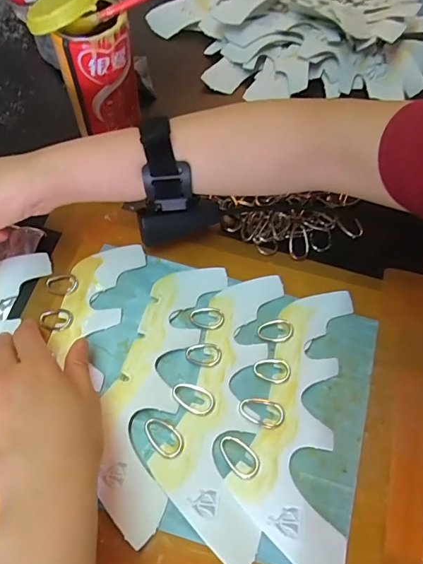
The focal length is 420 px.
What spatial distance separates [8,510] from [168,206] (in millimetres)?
239

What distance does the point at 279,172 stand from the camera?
31.9 cm

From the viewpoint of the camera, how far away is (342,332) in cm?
35.7

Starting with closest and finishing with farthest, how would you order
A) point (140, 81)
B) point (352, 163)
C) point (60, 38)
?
1. point (352, 163)
2. point (60, 38)
3. point (140, 81)

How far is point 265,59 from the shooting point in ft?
1.630

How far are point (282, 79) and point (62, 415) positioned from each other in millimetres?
423

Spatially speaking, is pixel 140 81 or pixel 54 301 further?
pixel 140 81

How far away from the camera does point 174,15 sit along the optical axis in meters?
0.517

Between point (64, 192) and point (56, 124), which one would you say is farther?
point (56, 124)

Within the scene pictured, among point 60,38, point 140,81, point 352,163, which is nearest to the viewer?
point 352,163

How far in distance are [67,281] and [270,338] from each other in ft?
0.603

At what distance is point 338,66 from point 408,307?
29.1cm

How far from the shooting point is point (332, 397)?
13.02 inches

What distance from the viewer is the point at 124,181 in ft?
1.038

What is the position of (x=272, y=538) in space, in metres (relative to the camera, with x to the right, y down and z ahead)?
(0.042, 0.178, 0.280)

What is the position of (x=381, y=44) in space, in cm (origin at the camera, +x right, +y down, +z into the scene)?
(19.2, -26.8, 49.1)

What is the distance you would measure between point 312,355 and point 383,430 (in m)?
0.077

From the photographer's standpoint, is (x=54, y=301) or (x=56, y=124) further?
(x=56, y=124)

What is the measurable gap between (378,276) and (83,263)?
0.269 m

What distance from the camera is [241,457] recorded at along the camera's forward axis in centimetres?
30.3

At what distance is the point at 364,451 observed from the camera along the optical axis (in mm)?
314

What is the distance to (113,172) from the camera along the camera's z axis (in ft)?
1.011

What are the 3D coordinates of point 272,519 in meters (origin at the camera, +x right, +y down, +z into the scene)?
(0.043, 0.166, 0.285)
